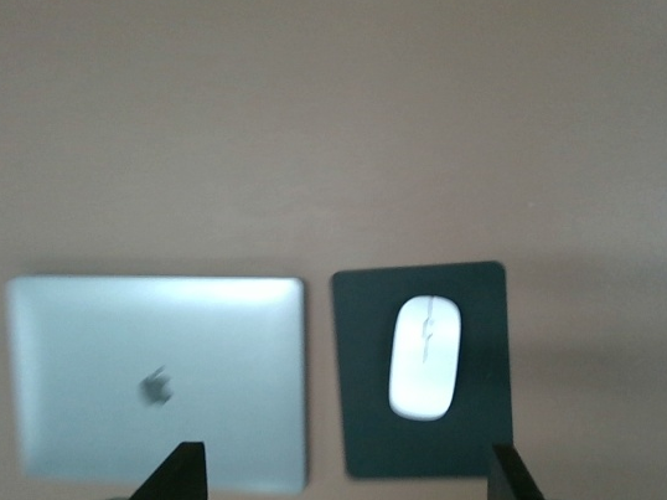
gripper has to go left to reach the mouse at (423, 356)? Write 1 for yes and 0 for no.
0
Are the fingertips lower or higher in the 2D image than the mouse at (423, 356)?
In the 2D image, the fingertips appear lower than the mouse at (423, 356).
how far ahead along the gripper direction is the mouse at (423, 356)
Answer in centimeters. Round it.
Close to 27 cm.
